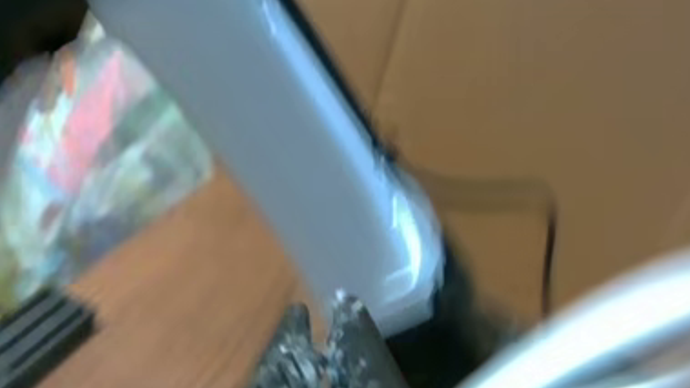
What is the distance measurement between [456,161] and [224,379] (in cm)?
40.0

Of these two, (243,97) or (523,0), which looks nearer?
(243,97)

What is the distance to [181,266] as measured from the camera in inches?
26.94

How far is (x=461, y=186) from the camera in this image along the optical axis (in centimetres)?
79.3

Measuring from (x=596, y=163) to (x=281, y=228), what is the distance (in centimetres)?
59.0

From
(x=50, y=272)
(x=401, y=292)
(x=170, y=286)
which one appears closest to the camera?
(x=401, y=292)

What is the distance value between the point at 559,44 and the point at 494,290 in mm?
344

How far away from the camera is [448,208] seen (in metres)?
0.813

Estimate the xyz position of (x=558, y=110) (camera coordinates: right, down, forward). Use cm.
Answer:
(25.2, -10.0, 71.1)

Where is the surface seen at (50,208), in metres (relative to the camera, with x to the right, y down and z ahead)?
(-0.557, 0.028, 1.087)

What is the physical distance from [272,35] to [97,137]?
2.884 ft

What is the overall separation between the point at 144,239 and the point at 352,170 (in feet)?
1.795

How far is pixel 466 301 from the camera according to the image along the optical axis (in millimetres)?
283

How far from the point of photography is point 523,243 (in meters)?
0.795

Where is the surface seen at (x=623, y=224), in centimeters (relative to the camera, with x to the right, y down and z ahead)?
(33.5, 3.6, 73.9)

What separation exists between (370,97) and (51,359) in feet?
1.579

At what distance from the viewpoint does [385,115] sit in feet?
2.586

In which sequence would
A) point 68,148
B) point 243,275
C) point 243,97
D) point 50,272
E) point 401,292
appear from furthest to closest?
1. point 50,272
2. point 68,148
3. point 243,275
4. point 401,292
5. point 243,97

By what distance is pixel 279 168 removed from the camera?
8.56 inches

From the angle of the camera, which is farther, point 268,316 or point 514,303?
point 514,303

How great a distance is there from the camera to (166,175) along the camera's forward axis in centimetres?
96.1

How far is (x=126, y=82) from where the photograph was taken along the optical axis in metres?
0.909
